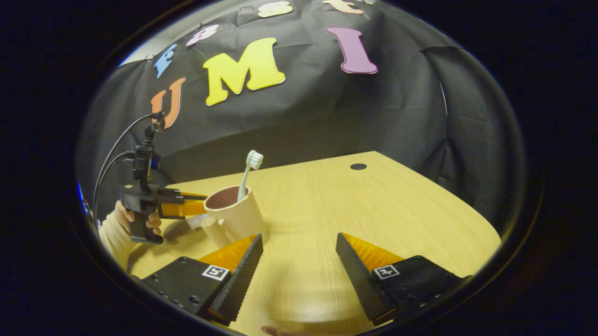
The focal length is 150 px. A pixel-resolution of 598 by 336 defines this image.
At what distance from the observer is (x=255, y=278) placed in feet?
0.489

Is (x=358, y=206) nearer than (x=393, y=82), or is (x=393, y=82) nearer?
(x=358, y=206)

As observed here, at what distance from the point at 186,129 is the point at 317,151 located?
610 mm

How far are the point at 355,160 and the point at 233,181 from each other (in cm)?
47.4

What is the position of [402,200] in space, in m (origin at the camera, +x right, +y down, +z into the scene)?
(0.215, 0.067, 0.252)

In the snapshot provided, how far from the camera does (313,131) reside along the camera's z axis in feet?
1.784

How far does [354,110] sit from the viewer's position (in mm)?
495

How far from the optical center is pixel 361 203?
283 mm

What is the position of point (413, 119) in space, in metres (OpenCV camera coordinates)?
(0.483, -0.257, 0.457)

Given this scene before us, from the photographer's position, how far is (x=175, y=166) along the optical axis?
58.4cm

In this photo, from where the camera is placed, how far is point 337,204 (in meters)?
0.297

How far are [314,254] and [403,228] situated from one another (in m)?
0.153

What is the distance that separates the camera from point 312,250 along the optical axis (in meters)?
0.193

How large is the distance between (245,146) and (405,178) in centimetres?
57.8

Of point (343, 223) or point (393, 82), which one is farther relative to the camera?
point (393, 82)

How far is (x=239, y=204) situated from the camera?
178mm

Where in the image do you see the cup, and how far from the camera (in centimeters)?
(236, 217), 17.6 centimeters

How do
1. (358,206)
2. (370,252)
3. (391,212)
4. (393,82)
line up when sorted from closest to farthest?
(370,252) → (391,212) → (358,206) → (393,82)
